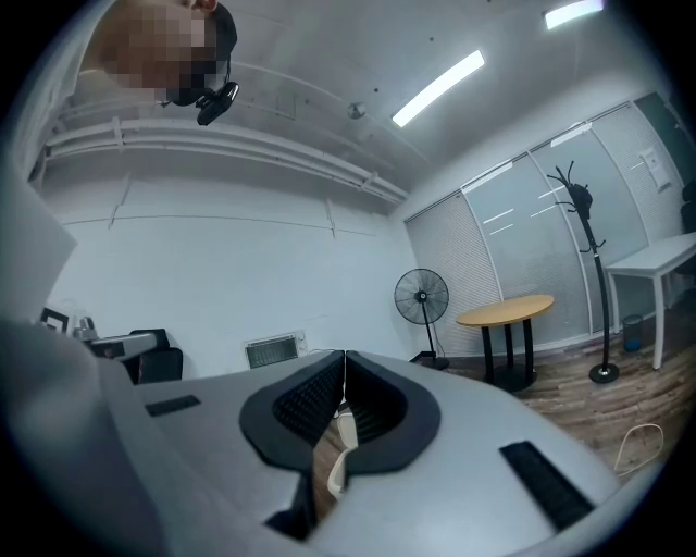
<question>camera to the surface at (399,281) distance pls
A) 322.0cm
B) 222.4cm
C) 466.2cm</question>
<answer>B) 222.4cm</answer>
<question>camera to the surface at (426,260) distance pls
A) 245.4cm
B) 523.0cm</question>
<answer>A) 245.4cm</answer>
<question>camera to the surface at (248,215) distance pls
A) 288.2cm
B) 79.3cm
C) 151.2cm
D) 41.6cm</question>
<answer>C) 151.2cm</answer>
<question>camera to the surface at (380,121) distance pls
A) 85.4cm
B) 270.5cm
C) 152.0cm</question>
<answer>C) 152.0cm</answer>
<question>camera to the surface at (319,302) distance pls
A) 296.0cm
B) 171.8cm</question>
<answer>B) 171.8cm</answer>
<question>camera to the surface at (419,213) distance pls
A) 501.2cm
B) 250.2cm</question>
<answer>B) 250.2cm</answer>
